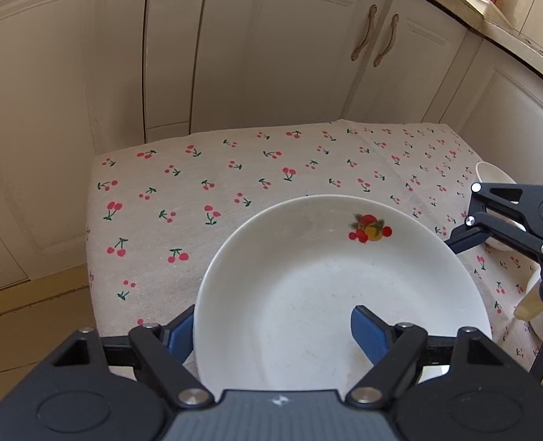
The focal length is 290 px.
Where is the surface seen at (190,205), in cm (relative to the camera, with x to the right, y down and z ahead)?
(-6.0, -1.2, 21.1)

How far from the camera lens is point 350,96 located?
641 millimetres

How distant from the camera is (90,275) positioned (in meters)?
0.166

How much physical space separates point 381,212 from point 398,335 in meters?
0.105

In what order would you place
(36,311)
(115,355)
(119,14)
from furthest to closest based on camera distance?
(36,311)
(119,14)
(115,355)

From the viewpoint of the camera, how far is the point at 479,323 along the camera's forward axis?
13.9cm

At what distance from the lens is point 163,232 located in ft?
0.628

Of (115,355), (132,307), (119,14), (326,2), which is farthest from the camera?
(326,2)

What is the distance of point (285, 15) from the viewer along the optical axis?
0.419m

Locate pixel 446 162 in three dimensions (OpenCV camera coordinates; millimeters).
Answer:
(247, -86, 359)

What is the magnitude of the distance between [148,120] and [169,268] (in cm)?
38.2

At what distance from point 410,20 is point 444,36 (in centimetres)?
17.2

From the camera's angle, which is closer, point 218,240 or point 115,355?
point 115,355

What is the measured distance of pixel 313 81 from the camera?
563 millimetres

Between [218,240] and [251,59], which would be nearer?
[218,240]

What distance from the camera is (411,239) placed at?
7.24 inches

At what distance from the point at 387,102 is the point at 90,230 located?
766mm

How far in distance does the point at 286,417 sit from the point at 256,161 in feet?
0.760

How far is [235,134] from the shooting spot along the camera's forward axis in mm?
280

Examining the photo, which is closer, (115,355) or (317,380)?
(115,355)

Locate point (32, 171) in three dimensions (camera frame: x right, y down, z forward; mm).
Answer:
(-421, -95, 386)

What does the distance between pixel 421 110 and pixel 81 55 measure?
909mm

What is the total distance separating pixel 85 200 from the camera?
0.503 meters
